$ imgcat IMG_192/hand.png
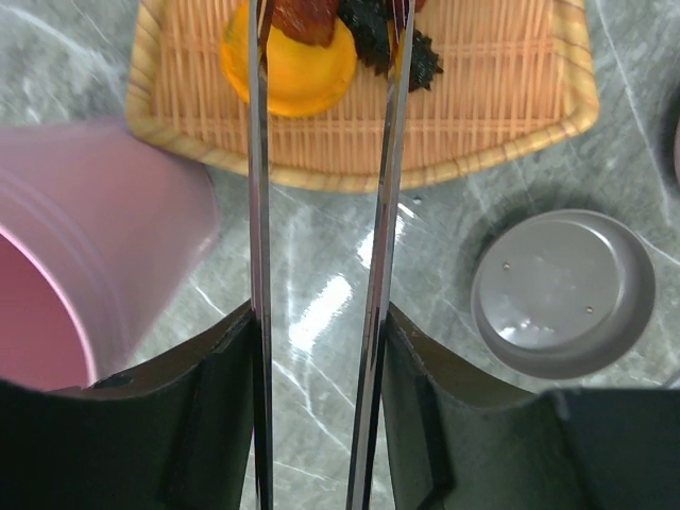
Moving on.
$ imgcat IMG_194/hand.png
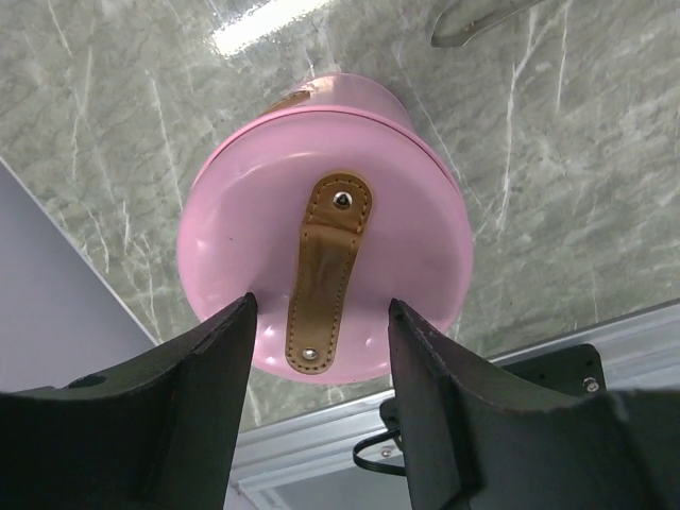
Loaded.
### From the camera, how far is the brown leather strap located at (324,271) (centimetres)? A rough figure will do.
13 centimetres

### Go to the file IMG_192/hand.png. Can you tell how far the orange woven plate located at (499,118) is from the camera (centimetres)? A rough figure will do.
22 centimetres

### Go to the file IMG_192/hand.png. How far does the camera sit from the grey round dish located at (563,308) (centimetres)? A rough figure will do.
28 centimetres

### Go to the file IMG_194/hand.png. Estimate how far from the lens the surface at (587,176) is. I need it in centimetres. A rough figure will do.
29 centimetres

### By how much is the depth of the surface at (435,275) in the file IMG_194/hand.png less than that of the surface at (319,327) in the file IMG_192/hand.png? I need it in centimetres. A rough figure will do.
15 centimetres

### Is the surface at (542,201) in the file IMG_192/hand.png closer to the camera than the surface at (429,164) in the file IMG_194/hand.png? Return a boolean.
false

